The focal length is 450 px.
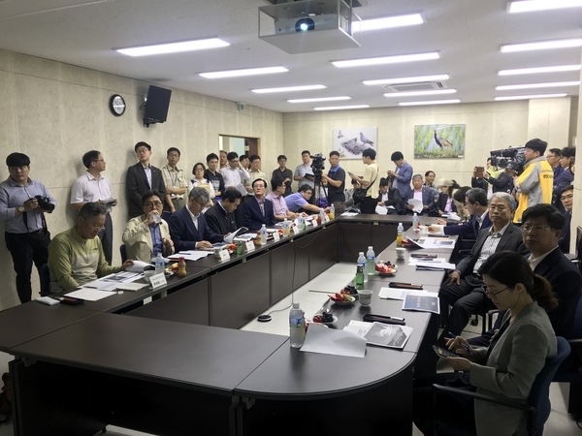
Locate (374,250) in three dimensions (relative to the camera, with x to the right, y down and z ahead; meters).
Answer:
(1.12, 0.43, 5.95)

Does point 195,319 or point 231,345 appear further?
point 195,319

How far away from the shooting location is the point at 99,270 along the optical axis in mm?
3133

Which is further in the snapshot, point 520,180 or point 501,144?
point 501,144

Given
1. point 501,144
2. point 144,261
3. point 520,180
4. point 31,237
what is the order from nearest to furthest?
1. point 144,261
2. point 31,237
3. point 520,180
4. point 501,144

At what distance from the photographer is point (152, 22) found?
11.8ft

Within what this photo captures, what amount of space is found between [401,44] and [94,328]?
376cm

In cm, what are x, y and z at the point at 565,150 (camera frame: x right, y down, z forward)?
(355, -87, 577)

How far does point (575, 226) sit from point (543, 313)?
8.81ft

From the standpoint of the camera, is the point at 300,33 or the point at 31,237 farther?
the point at 31,237

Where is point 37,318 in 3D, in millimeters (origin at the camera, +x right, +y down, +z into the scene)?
(-1284, 508, 2256)

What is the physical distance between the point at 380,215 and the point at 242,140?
205 inches

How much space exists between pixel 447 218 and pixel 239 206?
2796 millimetres

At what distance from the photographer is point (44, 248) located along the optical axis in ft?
13.9

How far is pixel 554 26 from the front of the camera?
3854 mm

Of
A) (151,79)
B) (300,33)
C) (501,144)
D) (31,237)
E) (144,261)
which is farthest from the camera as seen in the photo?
(501,144)

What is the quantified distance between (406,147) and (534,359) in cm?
864

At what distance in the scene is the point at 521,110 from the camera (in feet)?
29.2

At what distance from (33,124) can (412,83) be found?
5076 mm

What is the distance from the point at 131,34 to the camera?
12.8ft

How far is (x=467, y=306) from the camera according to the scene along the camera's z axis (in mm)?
3191

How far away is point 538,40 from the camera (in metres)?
4.30

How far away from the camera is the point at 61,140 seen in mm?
5012
